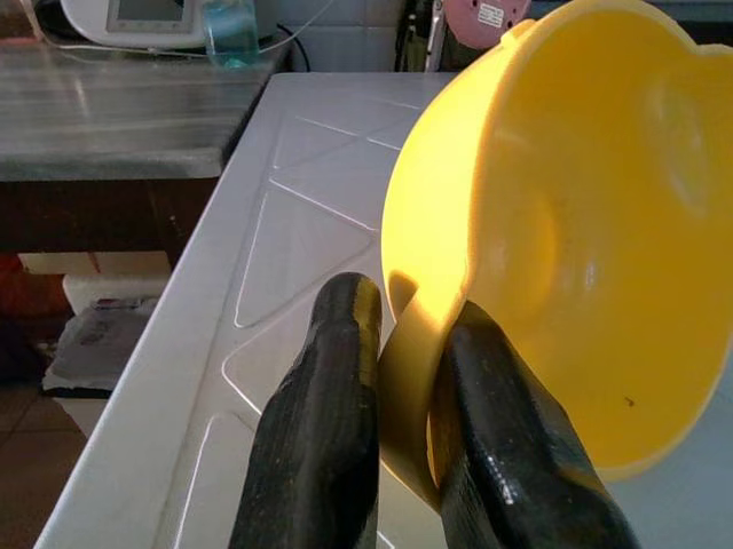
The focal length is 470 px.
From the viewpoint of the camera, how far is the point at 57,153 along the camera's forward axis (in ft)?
1.14

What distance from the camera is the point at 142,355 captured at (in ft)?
0.54

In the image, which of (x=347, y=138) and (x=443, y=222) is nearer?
(x=443, y=222)

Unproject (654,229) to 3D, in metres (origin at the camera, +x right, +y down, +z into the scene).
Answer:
(0.098, -0.014, 0.158)

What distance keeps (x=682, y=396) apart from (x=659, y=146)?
0.08m

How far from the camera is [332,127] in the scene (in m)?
0.41

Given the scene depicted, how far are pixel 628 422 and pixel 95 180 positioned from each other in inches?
14.79

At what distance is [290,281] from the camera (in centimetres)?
20.4

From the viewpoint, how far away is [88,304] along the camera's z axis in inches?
38.29

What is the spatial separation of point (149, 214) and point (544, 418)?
0.38 meters

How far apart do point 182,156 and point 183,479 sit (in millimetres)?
281

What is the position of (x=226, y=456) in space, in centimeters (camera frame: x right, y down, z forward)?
(-4.0, 5.2, 12.9)

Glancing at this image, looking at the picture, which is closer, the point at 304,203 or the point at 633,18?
the point at 633,18

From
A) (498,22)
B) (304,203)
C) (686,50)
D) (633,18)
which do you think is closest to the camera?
(633,18)

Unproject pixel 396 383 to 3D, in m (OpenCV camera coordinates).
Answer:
(0.005, 0.019, 0.078)

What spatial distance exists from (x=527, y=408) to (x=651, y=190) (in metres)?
0.13

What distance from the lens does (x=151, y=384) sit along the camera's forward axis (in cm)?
15.2

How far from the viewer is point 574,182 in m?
0.16

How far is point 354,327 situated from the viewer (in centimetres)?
7.4

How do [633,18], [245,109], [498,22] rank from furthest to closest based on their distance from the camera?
[498,22] → [245,109] → [633,18]

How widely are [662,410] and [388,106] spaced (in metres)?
0.40

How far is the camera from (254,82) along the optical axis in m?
0.56

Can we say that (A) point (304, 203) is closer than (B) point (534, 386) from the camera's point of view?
No
